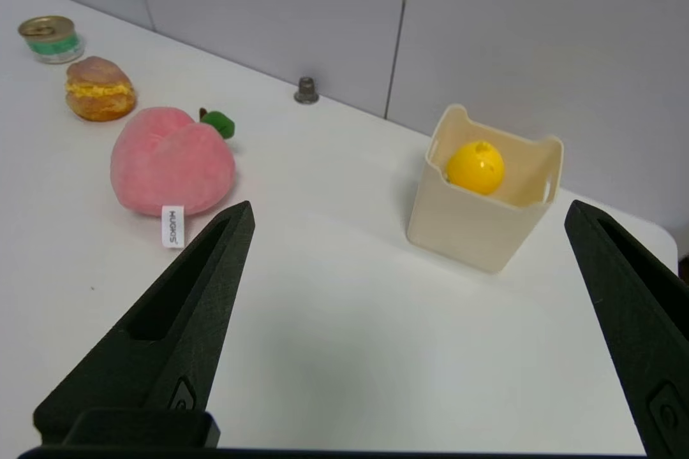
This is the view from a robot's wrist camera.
Prompt: After a horizontal flip of the picture, which one should I tell a viewer is the leftmost, the pink plush peach at [172, 163] or the yellow duck toy at [476, 167]?
Response: the yellow duck toy

Prompt: Measuring each object's horizontal distance from the right edge of the image, which is closer, the yellow duck toy at [476, 167] or the pink plush peach at [172, 163]?
Response: the yellow duck toy

